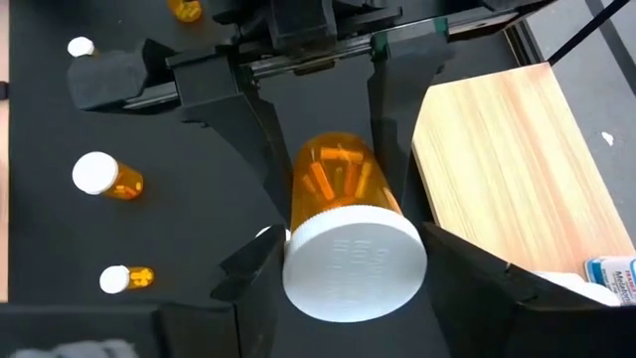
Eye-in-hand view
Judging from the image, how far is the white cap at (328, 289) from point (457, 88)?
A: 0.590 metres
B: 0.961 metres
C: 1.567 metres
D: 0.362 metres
D: 0.362 metres
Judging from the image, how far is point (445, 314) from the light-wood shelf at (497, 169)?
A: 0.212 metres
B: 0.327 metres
B: 0.327 metres
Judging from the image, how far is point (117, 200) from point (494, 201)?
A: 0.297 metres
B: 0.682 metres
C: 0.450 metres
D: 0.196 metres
C: 0.450 metres
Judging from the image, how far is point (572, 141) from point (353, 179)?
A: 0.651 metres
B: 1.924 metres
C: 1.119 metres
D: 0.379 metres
D: 0.379 metres
